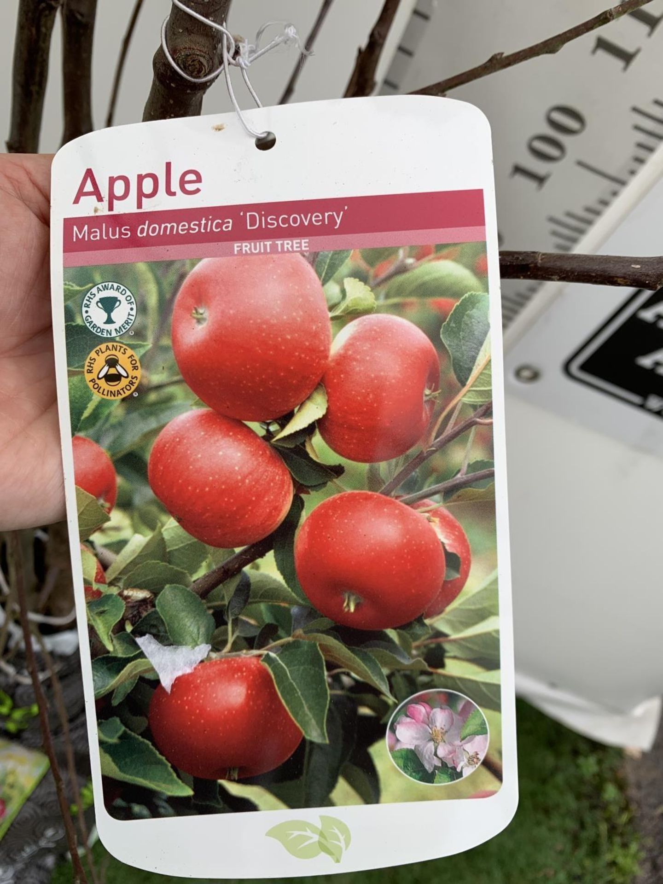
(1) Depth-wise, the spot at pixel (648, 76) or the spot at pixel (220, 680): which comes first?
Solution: The spot at pixel (220, 680)
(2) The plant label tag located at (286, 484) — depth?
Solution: 9.6 inches
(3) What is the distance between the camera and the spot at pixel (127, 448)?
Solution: 9.7 inches
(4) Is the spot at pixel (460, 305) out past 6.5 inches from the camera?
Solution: Yep
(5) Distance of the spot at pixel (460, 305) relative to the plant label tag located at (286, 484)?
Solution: 2.2 inches
